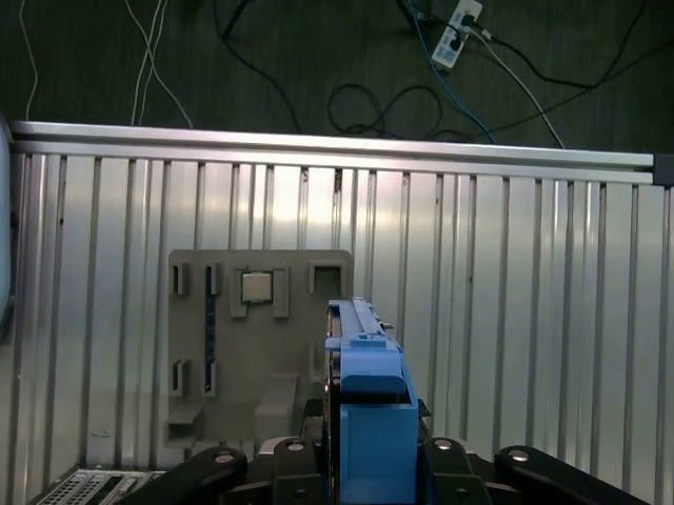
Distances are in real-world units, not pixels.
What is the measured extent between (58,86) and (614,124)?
5.988 feet

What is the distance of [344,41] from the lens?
1.344 metres

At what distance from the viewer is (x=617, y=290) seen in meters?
0.499

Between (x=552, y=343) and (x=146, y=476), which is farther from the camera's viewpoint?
(x=552, y=343)

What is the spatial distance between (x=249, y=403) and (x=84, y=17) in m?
1.457

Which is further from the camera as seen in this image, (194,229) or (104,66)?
(104,66)

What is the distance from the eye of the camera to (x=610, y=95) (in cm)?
138.1

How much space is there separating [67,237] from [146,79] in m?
1.054

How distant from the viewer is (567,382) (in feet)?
1.622

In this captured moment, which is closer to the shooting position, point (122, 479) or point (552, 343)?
point (122, 479)

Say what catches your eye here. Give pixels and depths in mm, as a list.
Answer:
- disk (369, 410): 112 mm

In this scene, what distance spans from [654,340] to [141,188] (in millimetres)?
636

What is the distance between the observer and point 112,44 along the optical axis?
1331 millimetres

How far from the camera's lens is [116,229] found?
0.481m

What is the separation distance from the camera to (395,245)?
492 millimetres

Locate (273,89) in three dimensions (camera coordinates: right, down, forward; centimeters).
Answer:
(-19.6, -53.8, 133.7)

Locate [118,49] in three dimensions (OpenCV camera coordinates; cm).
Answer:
(-69.5, -66.8, 133.1)

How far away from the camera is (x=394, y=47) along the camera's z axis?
134.8 cm
